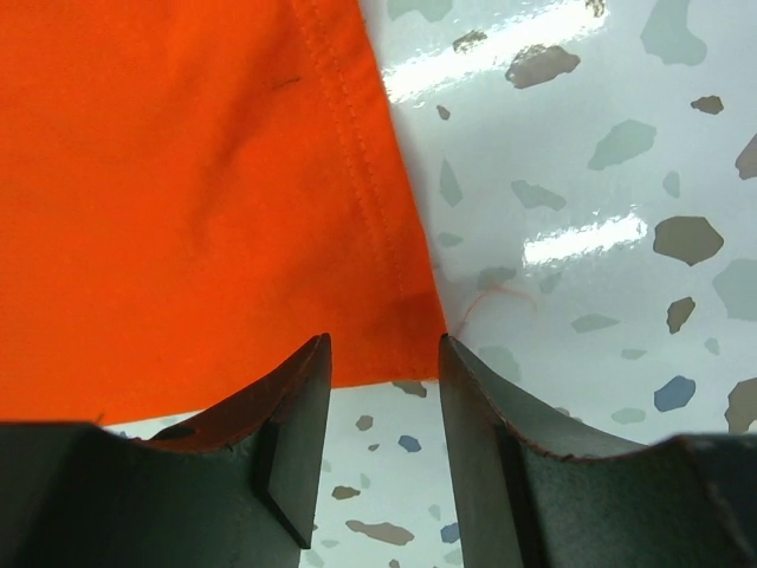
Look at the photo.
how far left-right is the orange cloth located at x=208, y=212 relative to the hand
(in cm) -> Left by 6.4 cm
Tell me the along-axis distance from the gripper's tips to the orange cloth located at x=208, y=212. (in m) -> 0.049 m
